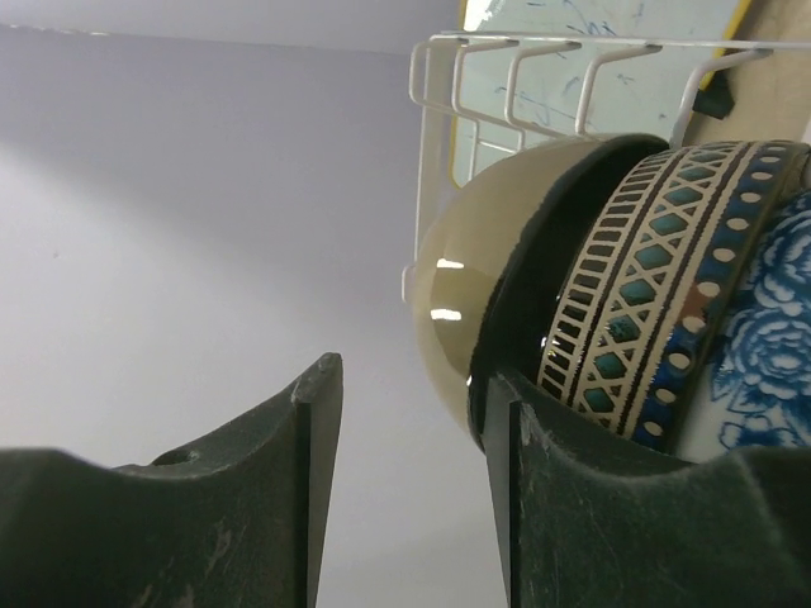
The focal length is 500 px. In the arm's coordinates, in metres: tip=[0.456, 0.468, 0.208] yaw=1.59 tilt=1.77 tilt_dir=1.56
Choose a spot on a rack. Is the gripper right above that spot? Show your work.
Rack: at (440, 57)
Where the gripper would land: (432, 367)
Offset right in the picture ≈ 0.195 m
Offset up in the picture ≈ -0.008 m, ignoring height (the point only appears above the landing spot because of the viewpoint)
Picture right, in the arm's axes = (cos(yaw), sin(yaw)) = (cos(1.59), sin(1.59)) = (-0.019, 1.000)
Picture up, in the arm's axes = (-sin(yaw), cos(yaw)) = (-1.000, -0.019)
Move = offset right * picture right + offset up * picture up = 0.195 * (-0.019, 1.000) + (-0.008) * (-1.000, -0.019) = (0.004, 0.195) m
Goal = tip + move = (0.456, 0.468) + (0.004, 0.195) = (0.460, 0.663) m
Distance to move = sqrt(0.004^2 + 0.195^2) = 0.195 m
Lined up (within 0.02 m)? 0.195 >= 0.02, so no
